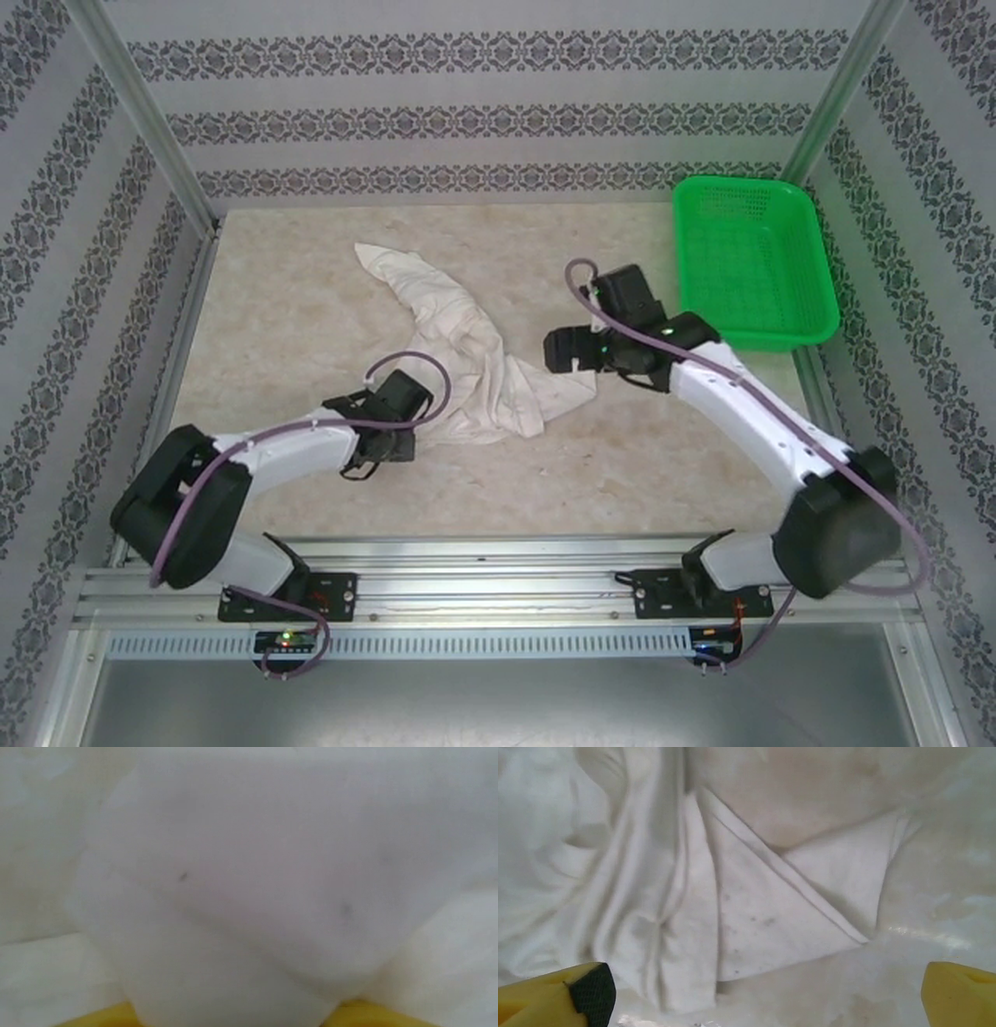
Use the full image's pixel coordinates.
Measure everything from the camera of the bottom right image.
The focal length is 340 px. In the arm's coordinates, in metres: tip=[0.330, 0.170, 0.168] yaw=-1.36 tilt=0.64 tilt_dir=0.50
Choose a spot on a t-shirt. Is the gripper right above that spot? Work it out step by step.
T-shirt: at (748, 918)
Where the gripper would land: (810, 933)
Offset right in the picture: about -0.047 m
Offset up in the picture: about 0.011 m
Picture right, in the arm's axes = (cos(yaw), sin(yaw)) = (cos(-1.36), sin(-1.36)) = (0.209, -0.978)
Picture up, in the arm's axes = (-sin(yaw), cos(yaw)) = (0.978, 0.209)
Move = offset right * picture right + offset up * picture up = -0.047 * (0.209, -0.978) + 0.011 * (0.978, 0.209) = (0.001, 0.048) m
New position = tip + move = (0.330, 0.170) + (0.001, 0.048) = (0.331, 0.218) m
Distance to move = sqrt(0.001^2 + 0.048^2) = 0.048 m
Lined up (within 0.02 m)? 0.048 >= 0.02, so no
